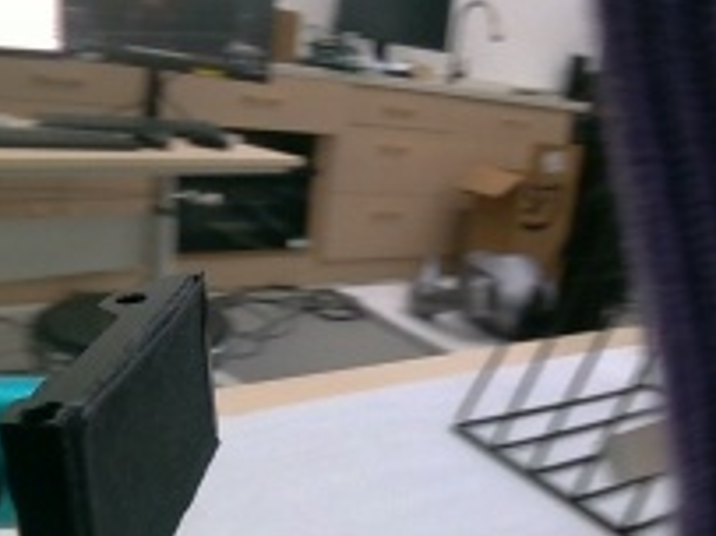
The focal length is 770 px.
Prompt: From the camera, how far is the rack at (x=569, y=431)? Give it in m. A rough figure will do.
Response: The rack at (x=569, y=431) appears at a camera distance of 0.5 m.

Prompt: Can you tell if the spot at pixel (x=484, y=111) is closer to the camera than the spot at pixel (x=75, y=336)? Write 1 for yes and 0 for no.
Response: 0

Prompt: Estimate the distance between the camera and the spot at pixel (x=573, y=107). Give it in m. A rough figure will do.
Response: The estimated depth of the spot at pixel (x=573, y=107) from the camera is 3.7 m.

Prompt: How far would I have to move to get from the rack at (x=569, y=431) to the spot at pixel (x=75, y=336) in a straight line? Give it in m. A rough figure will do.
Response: The actual distance between the rack at (x=569, y=431) and the spot at pixel (x=75, y=336) is close to 0.9 m.

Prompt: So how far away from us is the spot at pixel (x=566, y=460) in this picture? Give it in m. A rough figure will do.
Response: The distance between the lens and the spot at pixel (x=566, y=460) is 0.4 m.

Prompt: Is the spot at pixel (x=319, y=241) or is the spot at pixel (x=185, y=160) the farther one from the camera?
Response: Between the spot at pixel (x=319, y=241) and the spot at pixel (x=185, y=160), the object deeper in the scene is the spot at pixel (x=319, y=241).

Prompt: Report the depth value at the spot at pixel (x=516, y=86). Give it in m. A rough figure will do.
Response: The z-distance from the camera to the spot at pixel (x=516, y=86) is 4.1 m.

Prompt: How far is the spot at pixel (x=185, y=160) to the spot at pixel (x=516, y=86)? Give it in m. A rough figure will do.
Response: The segment joining the spot at pixel (x=185, y=160) and the spot at pixel (x=516, y=86) has a length of 2.9 m.

